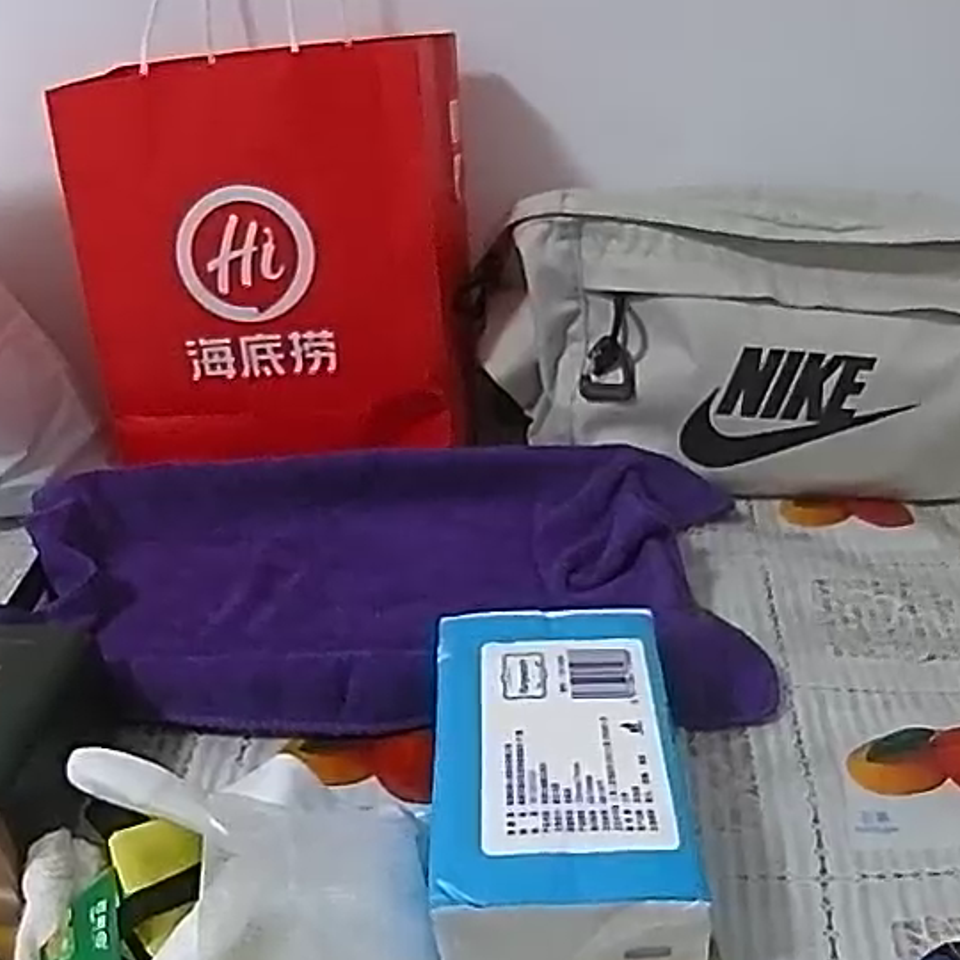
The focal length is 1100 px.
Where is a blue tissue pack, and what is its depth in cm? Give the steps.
Pixel: (562, 808)
Edges: (430, 810), (692, 803)
Size in the image = √((692 − 430)² + (810 − 803)²) = 262 px
Actual size ≈ 8.8 cm
Distance from the camera = focal length × actual size ÷ size in the image = 1100 × 8.8 ÷ 262 = 36.9 cm
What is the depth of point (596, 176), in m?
0.697
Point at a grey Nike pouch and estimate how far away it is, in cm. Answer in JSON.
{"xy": [788, 342], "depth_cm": 59.8}
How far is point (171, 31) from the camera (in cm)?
65.1
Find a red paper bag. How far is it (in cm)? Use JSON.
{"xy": [265, 207], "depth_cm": 59.9}
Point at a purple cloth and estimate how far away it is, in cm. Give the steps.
Pixel: (235, 591)
Edges: (46, 598), (686, 586)
Size in the image = √((686 − 46)² + (598 − 586)²) = 640 px
Actual size ≈ 33.4 cm
Distance from the camera = focal length × actual size ÷ size in the image = 1100 × 33.4 ÷ 640 = 57.4 cm
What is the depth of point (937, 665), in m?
0.504
